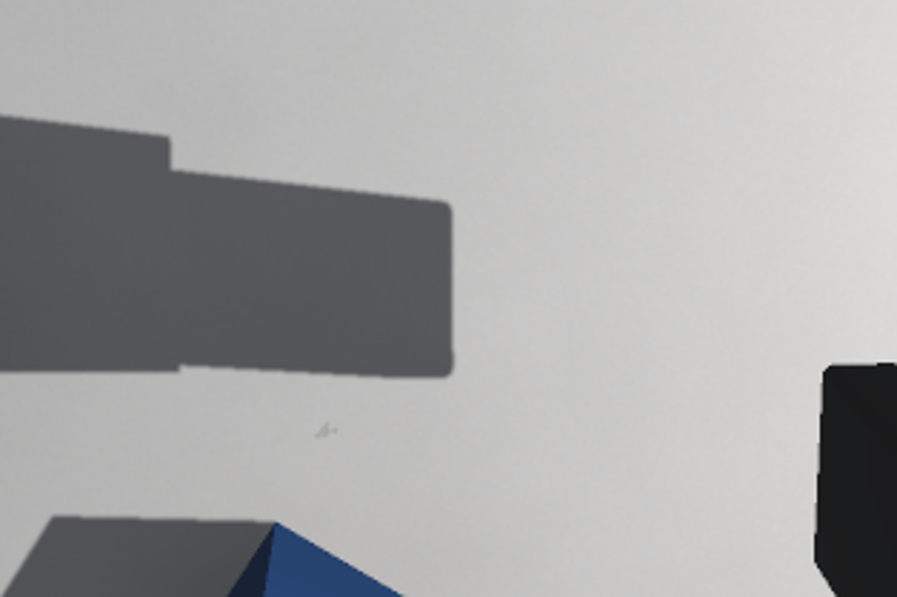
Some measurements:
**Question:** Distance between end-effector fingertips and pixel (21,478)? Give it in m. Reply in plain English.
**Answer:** approx 0.068 metres

